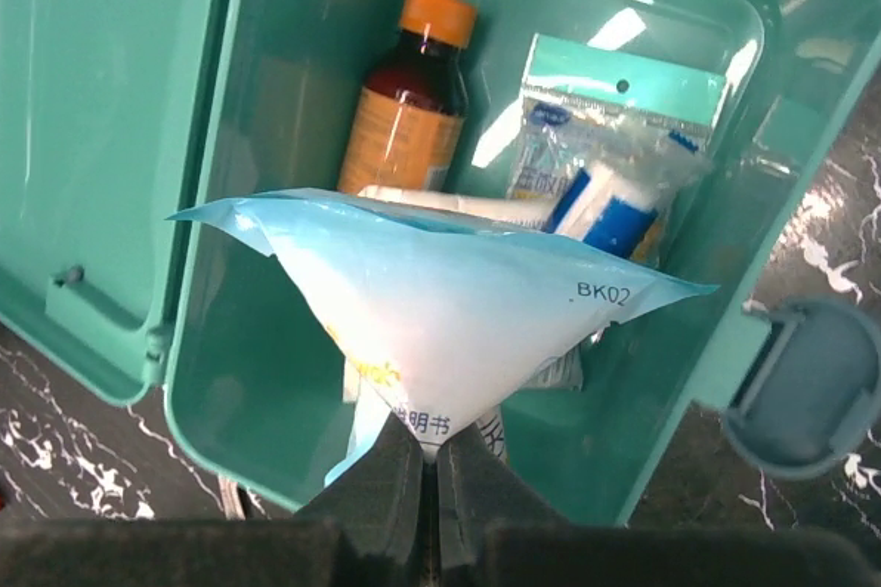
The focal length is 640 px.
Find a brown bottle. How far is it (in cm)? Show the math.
Location: (414, 101)
Edge pixels: (363, 84), (464, 112)
Size in pixels = √((464 − 363)² + (112 − 84)²) = 105 px
True size ≈ 4.1 cm
Distance = focal length × true size ÷ size in pixels = 640 × 4.1 ÷ 105 = 25.0 cm
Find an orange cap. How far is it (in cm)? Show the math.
Location: (436, 14)
Edge pixels: (405, 4), (471, 29)
Size in pixels = √((471 − 405)² + (29 − 4)²) = 71 px
True size ≈ 2.7 cm
Distance = focal length × true size ÷ size in pixels = 640 × 2.7 ÷ 71 = 24.3 cm
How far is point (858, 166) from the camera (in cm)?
25.2
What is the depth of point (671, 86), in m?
0.253
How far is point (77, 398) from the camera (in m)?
0.407
